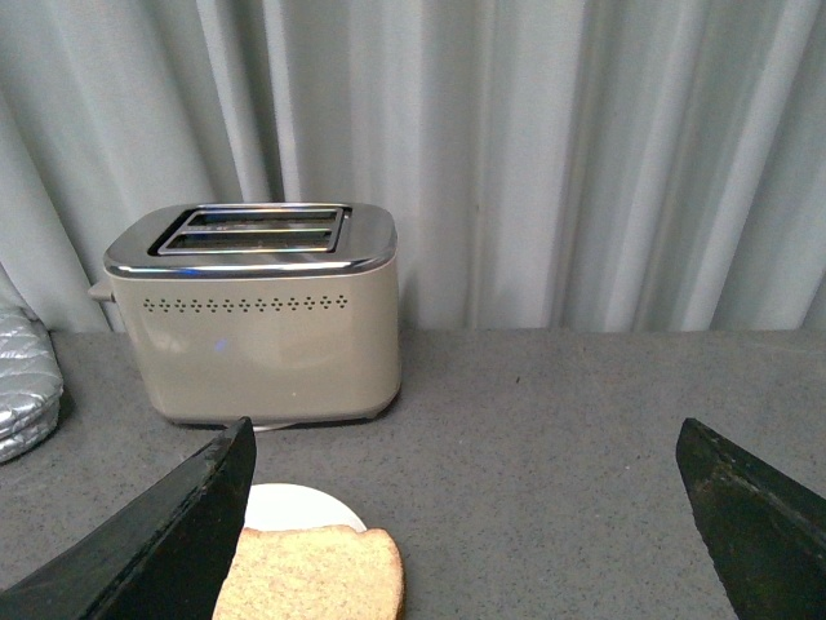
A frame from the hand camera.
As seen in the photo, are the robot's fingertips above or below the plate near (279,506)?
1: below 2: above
2: above
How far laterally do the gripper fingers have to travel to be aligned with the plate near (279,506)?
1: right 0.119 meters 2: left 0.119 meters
2: left 0.119 meters
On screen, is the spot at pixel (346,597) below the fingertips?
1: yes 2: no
1: yes
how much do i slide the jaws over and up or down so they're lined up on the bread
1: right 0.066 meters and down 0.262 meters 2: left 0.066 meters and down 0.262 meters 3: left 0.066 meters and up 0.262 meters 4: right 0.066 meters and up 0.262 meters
2: left 0.066 meters and down 0.262 meters
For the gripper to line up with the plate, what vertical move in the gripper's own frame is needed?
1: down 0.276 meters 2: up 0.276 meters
1: down 0.276 meters
